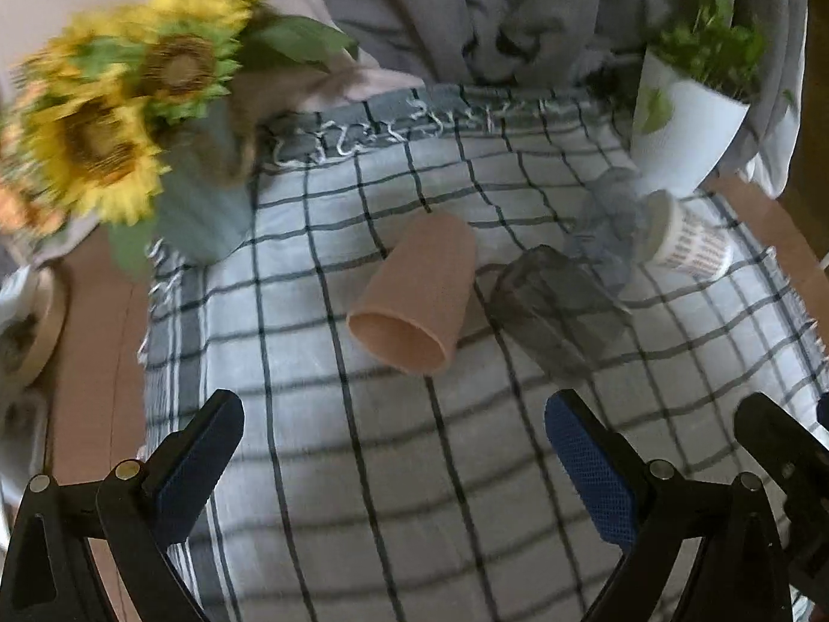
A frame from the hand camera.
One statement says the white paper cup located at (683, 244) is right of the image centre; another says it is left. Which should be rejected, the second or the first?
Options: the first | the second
the second
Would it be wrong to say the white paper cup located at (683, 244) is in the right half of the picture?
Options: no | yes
no
